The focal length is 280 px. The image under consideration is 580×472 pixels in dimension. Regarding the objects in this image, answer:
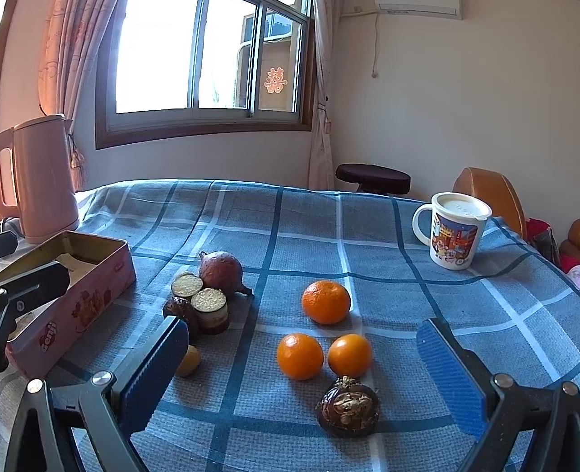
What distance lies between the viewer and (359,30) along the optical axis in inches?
80.60

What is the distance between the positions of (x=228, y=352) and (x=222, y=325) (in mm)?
29

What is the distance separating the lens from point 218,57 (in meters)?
1.470

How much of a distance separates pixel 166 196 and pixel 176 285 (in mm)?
285

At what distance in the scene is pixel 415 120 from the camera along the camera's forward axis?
209.7 centimetres

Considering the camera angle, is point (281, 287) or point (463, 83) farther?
point (463, 83)

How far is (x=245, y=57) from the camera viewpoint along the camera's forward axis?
165.3 centimetres

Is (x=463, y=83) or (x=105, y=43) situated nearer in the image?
(x=105, y=43)

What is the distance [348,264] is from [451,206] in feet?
0.602

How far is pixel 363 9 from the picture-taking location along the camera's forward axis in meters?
1.931

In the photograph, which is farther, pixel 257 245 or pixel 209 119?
pixel 209 119

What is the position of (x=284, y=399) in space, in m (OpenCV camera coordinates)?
(-0.005, 0.120, 0.178)

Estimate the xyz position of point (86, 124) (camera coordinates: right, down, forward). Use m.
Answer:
(-0.883, -0.482, 0.887)

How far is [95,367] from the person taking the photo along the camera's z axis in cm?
17.6

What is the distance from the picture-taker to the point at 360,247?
422mm

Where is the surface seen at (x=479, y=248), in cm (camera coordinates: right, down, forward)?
(31.9, 2.1, 38.9)

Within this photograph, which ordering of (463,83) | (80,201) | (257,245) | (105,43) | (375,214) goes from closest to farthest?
1. (257,245)
2. (375,214)
3. (80,201)
4. (105,43)
5. (463,83)

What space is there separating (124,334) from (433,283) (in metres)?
0.374

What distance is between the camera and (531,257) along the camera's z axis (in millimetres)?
295

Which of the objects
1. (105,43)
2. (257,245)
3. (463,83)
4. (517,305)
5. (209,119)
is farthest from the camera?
(463,83)

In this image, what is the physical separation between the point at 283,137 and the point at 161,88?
3.533 ft

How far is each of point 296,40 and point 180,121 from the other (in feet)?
4.543

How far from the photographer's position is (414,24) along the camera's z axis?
69.22 inches
